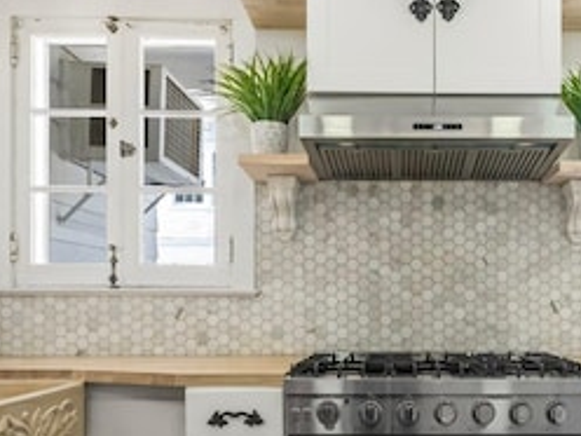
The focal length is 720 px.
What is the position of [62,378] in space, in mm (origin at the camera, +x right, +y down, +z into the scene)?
(-700, 512, 2371)

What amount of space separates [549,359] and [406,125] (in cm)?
90

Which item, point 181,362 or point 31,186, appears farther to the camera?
point 31,186

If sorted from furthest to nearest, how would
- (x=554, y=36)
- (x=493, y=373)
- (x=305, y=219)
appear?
(x=305, y=219)
(x=554, y=36)
(x=493, y=373)

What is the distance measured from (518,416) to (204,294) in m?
1.40

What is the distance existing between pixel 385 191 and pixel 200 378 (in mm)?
1090

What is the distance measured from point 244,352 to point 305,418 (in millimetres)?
824

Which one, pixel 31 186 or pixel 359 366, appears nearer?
pixel 359 366

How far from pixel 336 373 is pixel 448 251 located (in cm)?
89

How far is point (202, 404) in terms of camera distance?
2216 millimetres

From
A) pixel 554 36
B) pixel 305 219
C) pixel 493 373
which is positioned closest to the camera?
pixel 493 373

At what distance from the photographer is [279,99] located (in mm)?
2777

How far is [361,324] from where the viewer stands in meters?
2.82

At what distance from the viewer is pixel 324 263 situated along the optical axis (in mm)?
2885

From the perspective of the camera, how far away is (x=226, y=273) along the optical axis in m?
2.96

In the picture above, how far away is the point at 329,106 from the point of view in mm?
2580

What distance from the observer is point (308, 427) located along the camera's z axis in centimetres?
210

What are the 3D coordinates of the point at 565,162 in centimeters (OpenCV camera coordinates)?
(99, -20, 251)

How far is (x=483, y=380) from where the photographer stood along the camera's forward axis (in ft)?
6.63

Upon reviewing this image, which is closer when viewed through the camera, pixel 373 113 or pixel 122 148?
pixel 373 113

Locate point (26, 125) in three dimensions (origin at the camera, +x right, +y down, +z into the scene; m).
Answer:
(-1.01, -0.34, 3.16)

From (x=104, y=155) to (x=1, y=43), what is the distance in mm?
577

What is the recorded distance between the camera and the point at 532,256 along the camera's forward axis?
2.77 m
